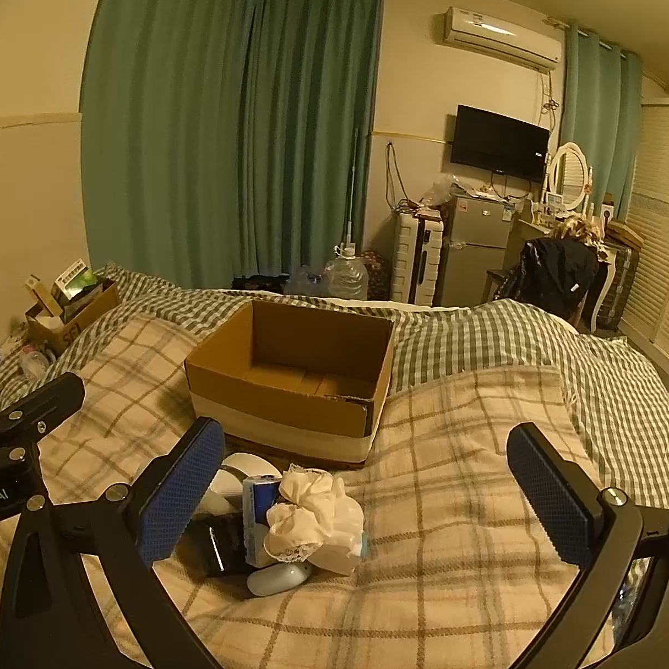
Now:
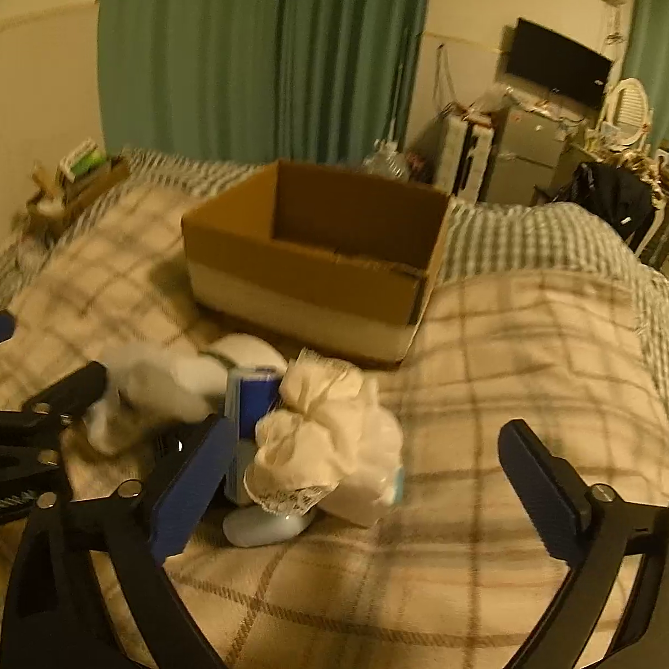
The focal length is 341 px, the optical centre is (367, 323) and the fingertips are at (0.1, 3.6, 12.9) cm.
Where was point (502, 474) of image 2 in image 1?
[438, 531]
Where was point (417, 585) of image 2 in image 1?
[383, 602]
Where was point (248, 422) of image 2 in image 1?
[260, 511]
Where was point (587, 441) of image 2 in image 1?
[505, 502]
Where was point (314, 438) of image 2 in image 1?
[305, 516]
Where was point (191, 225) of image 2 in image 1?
[191, 365]
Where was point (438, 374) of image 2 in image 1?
[392, 468]
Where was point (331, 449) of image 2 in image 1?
[316, 523]
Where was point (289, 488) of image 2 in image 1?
[293, 545]
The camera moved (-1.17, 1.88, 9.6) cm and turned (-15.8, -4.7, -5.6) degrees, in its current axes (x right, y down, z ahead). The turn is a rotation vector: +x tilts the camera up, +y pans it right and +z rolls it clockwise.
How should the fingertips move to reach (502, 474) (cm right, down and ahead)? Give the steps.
Same point in image 1: (438, 531)
Lens distortion: too large to triangulate
Estimated depth ≈ 16.4 cm
Right of the camera ≈ 7.5 cm
Down from the camera ≈ 8.3 cm
Offset = (right, down, depth) − fingertips = (7.5, 8.3, 16.4) − (0.1, 3.6, 12.9) = (7.4, 4.7, 3.5) cm
Between the fingers? no
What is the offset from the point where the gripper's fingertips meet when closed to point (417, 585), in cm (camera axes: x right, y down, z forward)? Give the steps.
Same point in image 1: (383, 602)
Lens distortion: too large to triangulate
Estimated depth ≈ 11.3 cm
Right of the camera ≈ 2.1 cm
Down from the camera ≈ 11.3 cm
Offset = (right, down, depth) − fingertips = (2.1, 11.3, 11.3) − (0.1, 3.6, 12.9) = (2.0, 7.7, -1.6) cm
Between the fingers? no
